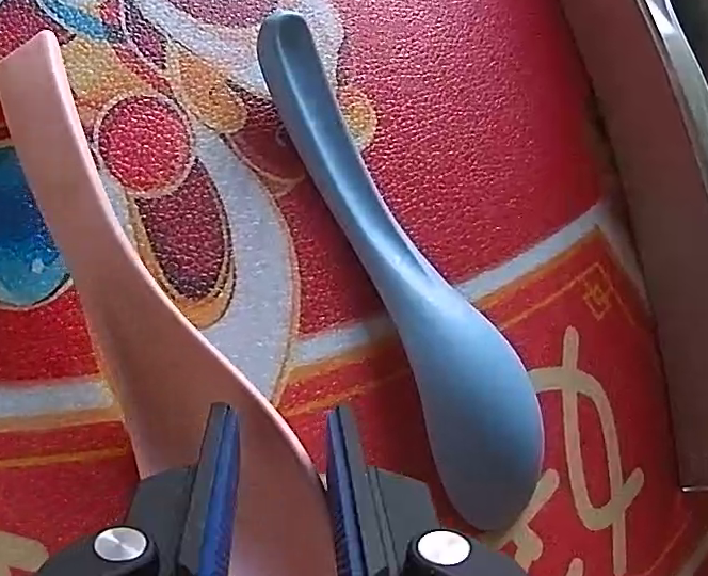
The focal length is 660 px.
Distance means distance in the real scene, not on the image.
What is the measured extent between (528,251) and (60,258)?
13.5 centimetres

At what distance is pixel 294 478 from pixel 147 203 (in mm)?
73

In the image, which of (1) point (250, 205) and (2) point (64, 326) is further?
(1) point (250, 205)

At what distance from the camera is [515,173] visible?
205 millimetres

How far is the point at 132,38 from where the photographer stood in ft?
0.517

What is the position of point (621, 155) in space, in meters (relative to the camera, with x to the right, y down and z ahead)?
(0.100, -0.048, 0.228)

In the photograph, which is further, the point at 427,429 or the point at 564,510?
the point at 564,510

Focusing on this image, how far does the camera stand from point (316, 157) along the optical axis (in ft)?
0.541

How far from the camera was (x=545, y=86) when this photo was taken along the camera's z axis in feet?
0.738

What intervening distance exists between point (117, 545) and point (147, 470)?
0.049 metres

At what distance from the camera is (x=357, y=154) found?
170 mm

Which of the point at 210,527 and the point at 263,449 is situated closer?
the point at 210,527

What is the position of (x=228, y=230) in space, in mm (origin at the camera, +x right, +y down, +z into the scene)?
(-30, -14, 156)

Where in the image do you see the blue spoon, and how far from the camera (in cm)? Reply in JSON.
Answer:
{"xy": [390, 249], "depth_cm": 16.5}

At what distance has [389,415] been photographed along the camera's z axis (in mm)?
163

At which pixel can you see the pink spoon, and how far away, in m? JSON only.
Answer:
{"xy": [113, 281], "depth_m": 0.125}

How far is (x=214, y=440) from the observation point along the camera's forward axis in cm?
10.7

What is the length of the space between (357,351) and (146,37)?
9.9 cm

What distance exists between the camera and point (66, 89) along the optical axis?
0.129m
